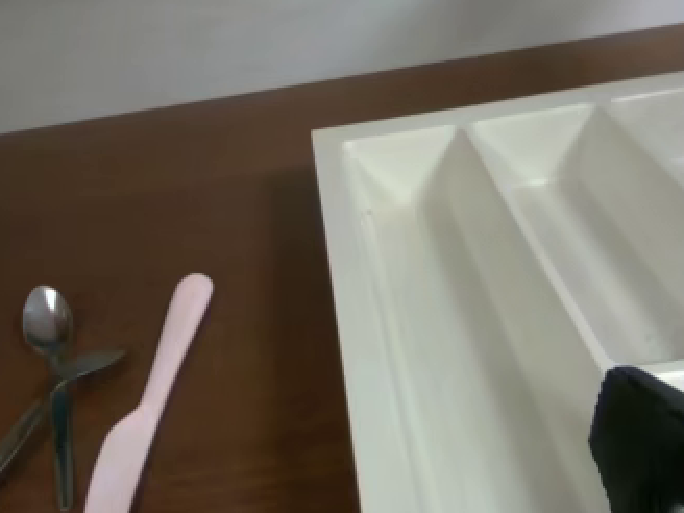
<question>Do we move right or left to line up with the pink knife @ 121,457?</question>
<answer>Left</answer>
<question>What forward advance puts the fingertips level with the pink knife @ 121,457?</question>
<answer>0.143 meters</answer>
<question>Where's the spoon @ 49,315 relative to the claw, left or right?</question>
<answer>Left</answer>
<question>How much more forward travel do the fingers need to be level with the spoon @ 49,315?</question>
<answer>0.225 meters</answer>
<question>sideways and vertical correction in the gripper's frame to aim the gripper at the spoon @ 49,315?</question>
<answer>Left 0.126 meters, down 0.162 meters</answer>
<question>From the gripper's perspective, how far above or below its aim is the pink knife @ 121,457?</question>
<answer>Down 0.176 meters</answer>
